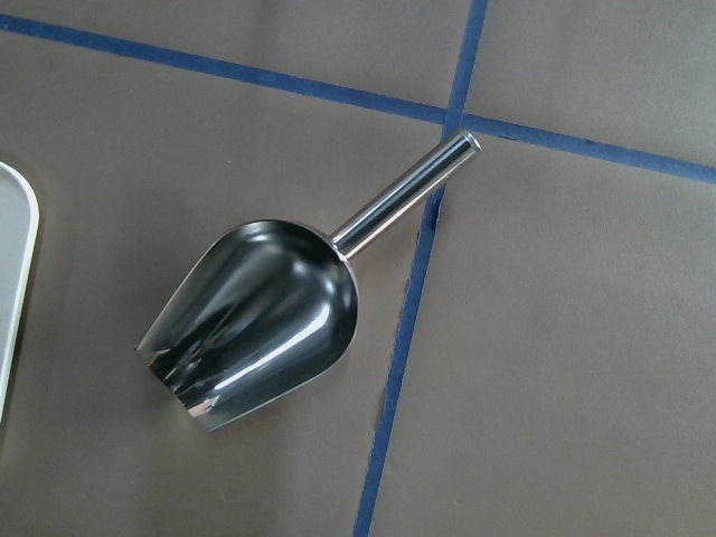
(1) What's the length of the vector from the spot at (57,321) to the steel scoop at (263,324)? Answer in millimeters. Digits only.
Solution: 142
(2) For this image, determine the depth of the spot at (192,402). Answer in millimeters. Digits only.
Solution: 322
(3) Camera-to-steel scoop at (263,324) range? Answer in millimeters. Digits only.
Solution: 303
